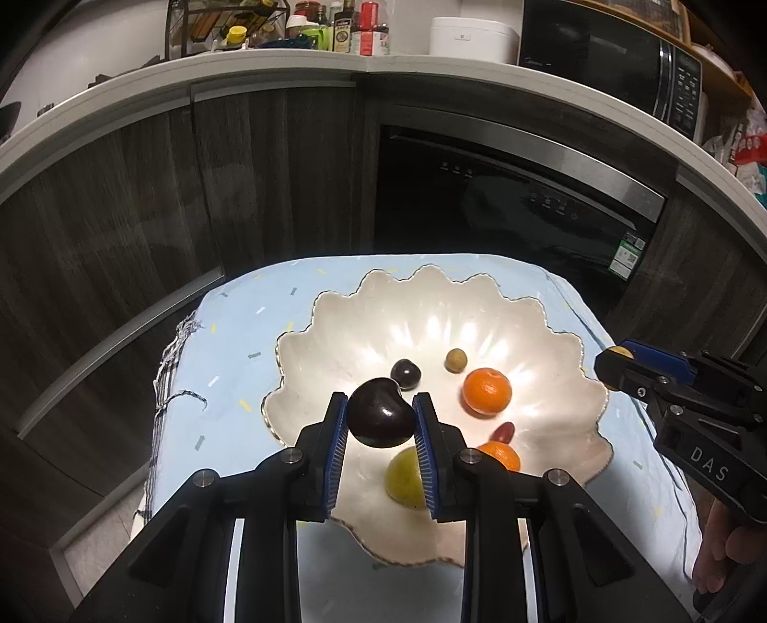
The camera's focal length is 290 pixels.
<question>If a sideways scanning beam hits the dark plum after the dishwasher, is it travelling toward the left or right?</question>
<answer>Left</answer>
<question>If the picture were flipped upside down, would the dark plum be above the dishwasher?</question>
<answer>Yes</answer>
<question>Which appears later when sweeping across the photo from right to left, the dishwasher or the dark plum?</question>
<answer>The dark plum</answer>
<question>If the picture were flipped upside down, would the dark plum be above the dishwasher?</question>
<answer>Yes</answer>
